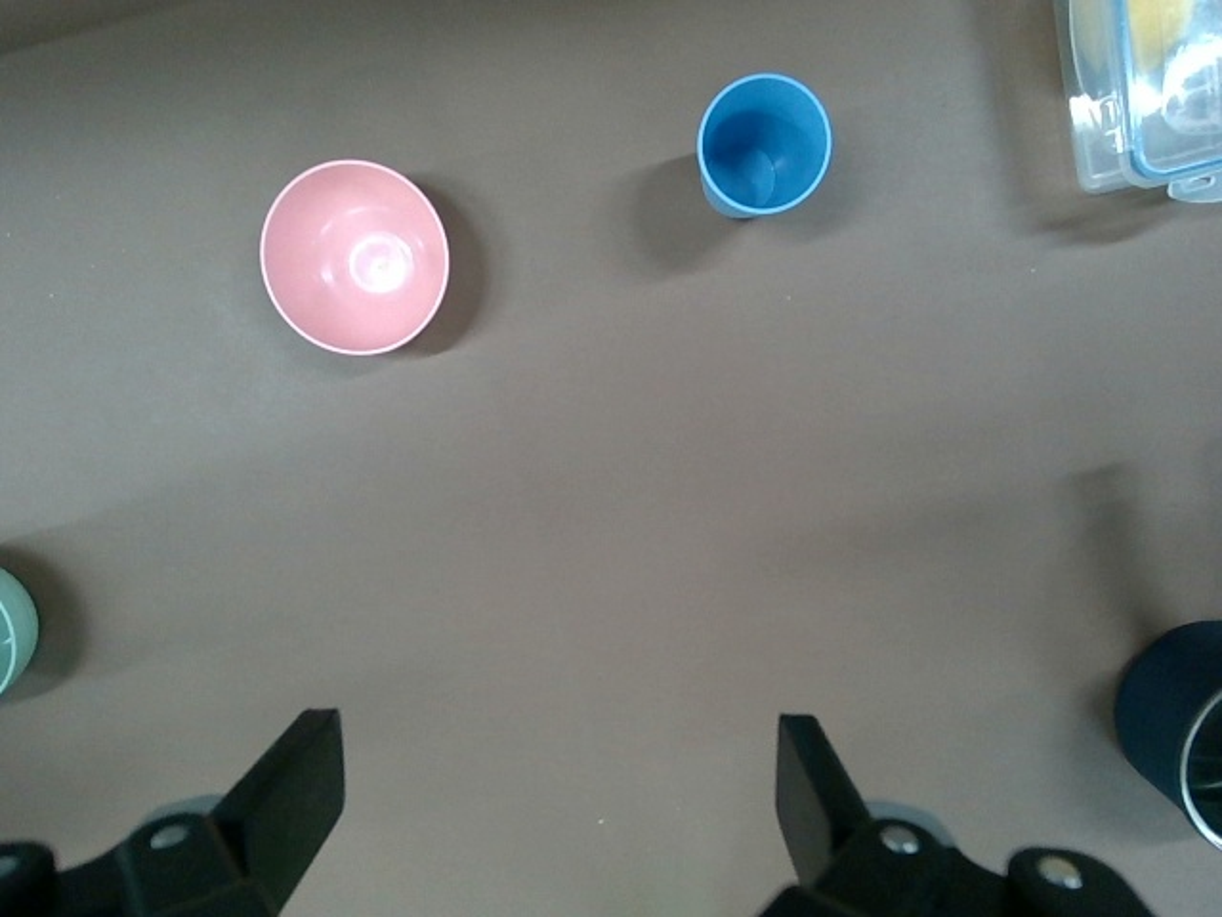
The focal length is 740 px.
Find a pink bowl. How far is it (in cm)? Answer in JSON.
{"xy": [354, 253], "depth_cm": 56.1}
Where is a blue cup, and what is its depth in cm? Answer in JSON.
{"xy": [766, 128], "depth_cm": 52.2}
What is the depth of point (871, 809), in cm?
64.4
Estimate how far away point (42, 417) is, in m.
0.600
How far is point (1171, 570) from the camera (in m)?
0.607
